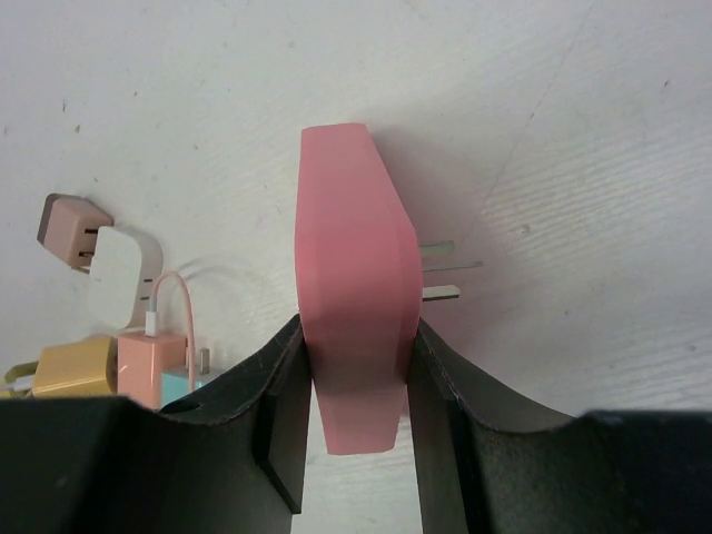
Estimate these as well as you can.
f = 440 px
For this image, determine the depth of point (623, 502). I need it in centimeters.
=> Looks like 2.9 centimeters.
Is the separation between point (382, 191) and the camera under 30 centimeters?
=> yes
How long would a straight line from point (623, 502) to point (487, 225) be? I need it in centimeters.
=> Roughly 17.8 centimeters in a straight line.
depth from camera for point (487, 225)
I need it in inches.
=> Maybe 7.8 inches.
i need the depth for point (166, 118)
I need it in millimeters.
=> About 292 millimeters from the camera.
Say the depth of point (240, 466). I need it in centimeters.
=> 6.2 centimeters or so.
